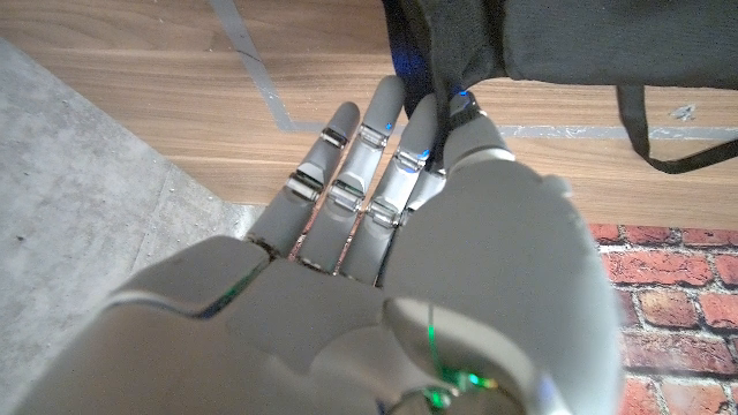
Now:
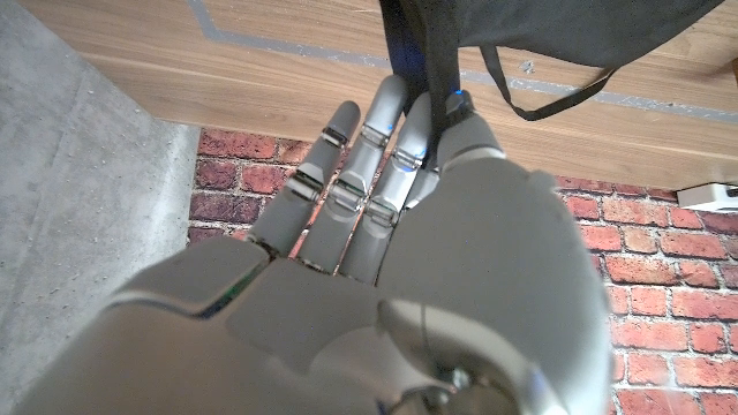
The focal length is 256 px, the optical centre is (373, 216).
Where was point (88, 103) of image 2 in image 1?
[168, 200]
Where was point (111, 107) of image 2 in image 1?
[188, 200]
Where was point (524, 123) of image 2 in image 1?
[660, 177]
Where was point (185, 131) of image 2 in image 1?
[251, 210]
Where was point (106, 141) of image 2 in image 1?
[182, 233]
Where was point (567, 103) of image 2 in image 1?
[735, 147]
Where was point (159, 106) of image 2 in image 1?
[230, 192]
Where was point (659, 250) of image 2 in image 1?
out of view
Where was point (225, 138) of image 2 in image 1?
hidden
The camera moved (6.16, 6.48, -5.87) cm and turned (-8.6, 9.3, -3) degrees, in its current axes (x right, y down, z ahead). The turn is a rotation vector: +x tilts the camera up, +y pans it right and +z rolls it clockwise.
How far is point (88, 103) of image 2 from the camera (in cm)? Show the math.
In image 1: (168, 200)
Lens distortion: small, but non-square pixels can throw off triangulation
Depth by eye ~ 40.0 cm
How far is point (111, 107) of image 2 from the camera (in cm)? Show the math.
In image 1: (188, 200)
Lens distortion: small, but non-square pixels can throw off triangulation
Depth by eye ~ 43.7 cm
